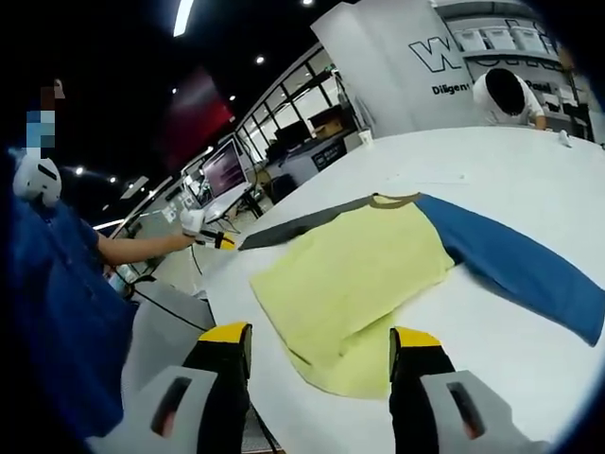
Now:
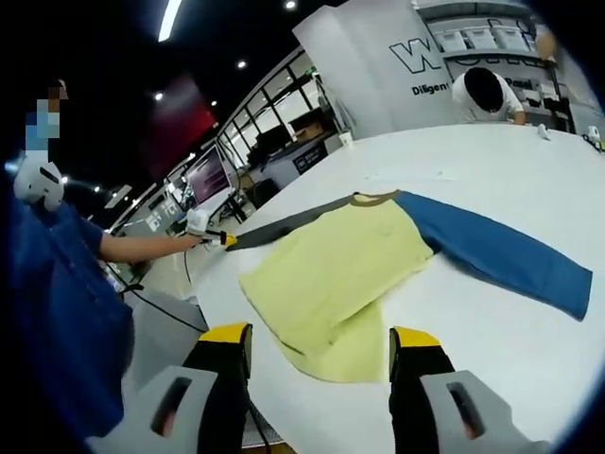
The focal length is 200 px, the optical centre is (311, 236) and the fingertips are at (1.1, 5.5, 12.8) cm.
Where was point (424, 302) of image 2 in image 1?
[442, 316]
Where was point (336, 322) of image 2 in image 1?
[348, 332]
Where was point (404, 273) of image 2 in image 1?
[422, 284]
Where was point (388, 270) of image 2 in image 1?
[406, 280]
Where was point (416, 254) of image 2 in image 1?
[436, 264]
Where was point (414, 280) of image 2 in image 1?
[433, 292]
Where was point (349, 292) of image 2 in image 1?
[364, 301]
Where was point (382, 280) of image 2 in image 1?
[399, 290]
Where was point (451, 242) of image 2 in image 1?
[473, 253]
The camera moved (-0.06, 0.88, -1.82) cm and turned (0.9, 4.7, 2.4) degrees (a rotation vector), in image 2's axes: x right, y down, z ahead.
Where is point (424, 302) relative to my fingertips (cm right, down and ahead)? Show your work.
In image 1: (442, 316)
Lens distortion: too large to triangulate
Estimated depth ≈ 21.2 cm
Right of the camera ≈ 14.2 cm
Down from the camera ≈ 8.2 cm
Offset = (right, down, depth) - fingertips = (14.2, 8.2, 21.2) - (1.1, 5.5, 12.8) = (13.1, 2.7, 8.4) cm
Between the fingers? no
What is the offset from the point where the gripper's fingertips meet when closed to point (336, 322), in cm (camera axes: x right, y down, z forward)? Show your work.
In image 1: (348, 332)
Lens distortion: too large to triangulate
Estimated depth ≈ 25.0 cm
Right of the camera ≈ 3.3 cm
Down from the camera ≈ 11.5 cm
Offset = (right, down, depth) - fingertips = (3.3, 11.5, 25.0) - (1.1, 5.5, 12.8) = (2.2, 6.0, 12.2) cm
Between the fingers? no
